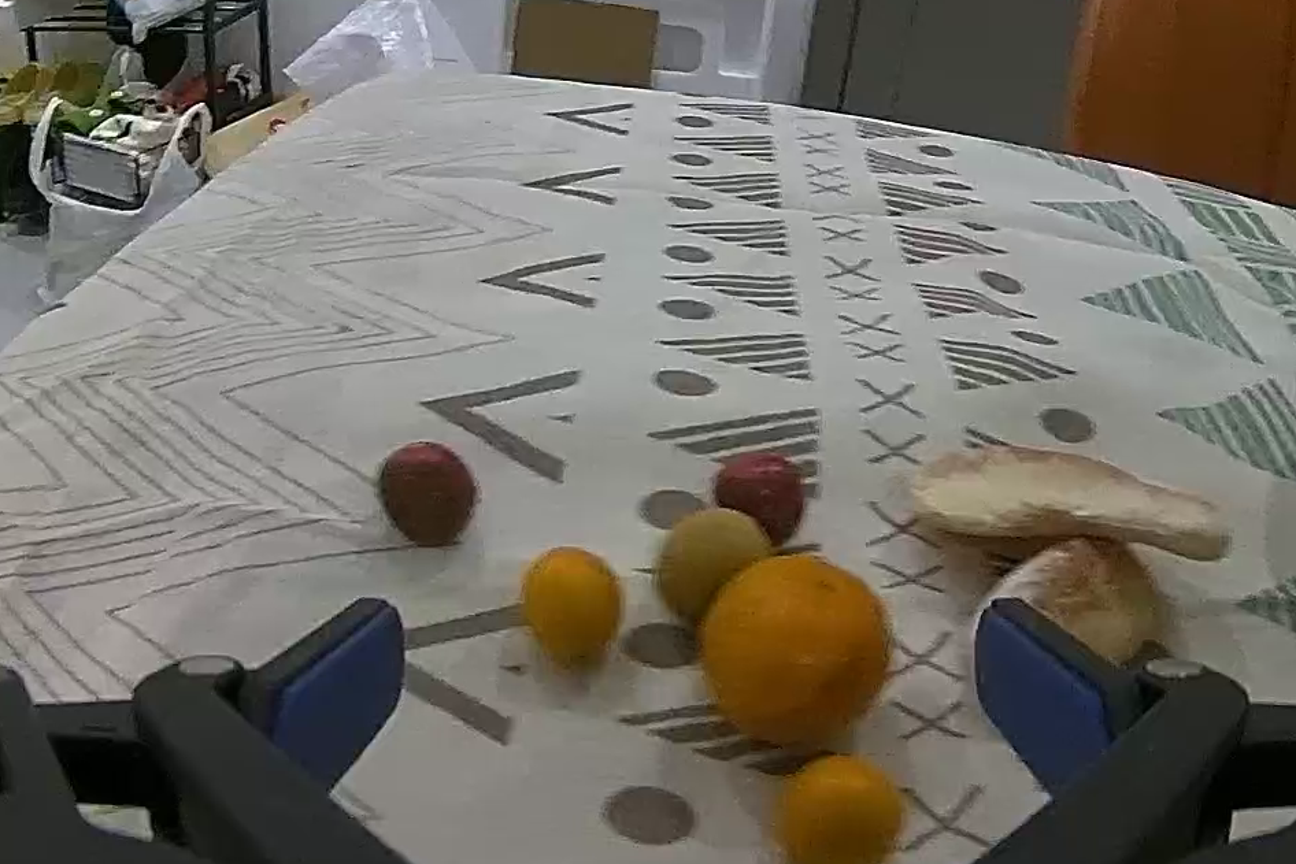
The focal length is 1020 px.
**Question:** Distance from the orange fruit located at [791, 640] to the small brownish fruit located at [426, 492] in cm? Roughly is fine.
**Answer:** 10

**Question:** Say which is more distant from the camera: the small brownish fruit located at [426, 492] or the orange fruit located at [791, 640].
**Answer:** small brownish fruit

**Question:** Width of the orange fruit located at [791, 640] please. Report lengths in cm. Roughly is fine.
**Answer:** 4

